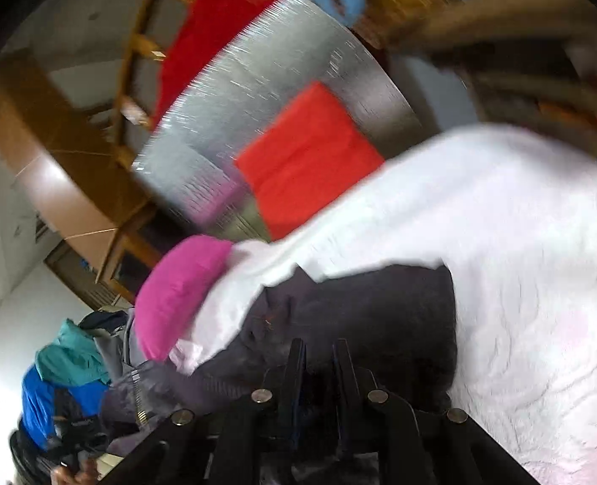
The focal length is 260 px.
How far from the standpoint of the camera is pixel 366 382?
0.08 metres

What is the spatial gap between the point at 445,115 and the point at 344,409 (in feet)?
3.20

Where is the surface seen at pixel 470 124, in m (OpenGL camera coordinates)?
(0.620, 0.465, -0.740)

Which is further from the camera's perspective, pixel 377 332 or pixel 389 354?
pixel 377 332

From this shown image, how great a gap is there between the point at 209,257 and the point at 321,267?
303 millimetres

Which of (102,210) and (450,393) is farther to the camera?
(102,210)

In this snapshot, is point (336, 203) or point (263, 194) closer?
point (336, 203)

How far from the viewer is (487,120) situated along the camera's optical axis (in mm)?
660

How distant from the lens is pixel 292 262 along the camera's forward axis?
0.55 meters

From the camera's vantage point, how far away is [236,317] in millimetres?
593

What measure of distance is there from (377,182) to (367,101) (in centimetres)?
37.9

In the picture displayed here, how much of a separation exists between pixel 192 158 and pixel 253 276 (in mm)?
585

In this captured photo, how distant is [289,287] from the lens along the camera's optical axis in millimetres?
438

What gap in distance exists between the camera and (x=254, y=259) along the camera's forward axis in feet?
2.21

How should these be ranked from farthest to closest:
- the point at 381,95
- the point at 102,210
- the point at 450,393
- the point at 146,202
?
the point at 146,202, the point at 102,210, the point at 381,95, the point at 450,393

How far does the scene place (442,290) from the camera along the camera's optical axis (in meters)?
0.20

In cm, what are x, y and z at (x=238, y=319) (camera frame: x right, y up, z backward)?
(-14.5, -17.8, -58.5)

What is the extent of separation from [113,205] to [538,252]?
127.7 centimetres

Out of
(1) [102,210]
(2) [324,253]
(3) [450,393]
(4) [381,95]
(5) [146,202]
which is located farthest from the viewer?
(5) [146,202]

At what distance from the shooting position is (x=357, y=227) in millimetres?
465

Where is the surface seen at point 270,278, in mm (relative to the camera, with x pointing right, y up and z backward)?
(-63, -81, -581)

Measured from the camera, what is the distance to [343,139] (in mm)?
675

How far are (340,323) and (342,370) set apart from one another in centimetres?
19.7
